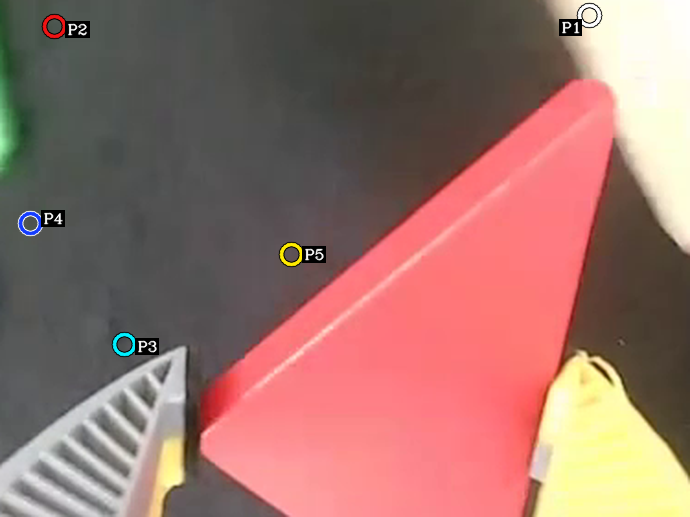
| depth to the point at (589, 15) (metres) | 0.16 |
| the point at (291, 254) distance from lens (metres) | 0.18 |
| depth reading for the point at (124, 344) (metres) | 0.19 |
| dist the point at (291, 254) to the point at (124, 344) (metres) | 0.04 |
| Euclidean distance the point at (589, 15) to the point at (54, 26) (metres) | 0.10 |
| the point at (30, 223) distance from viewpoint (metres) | 0.18 |
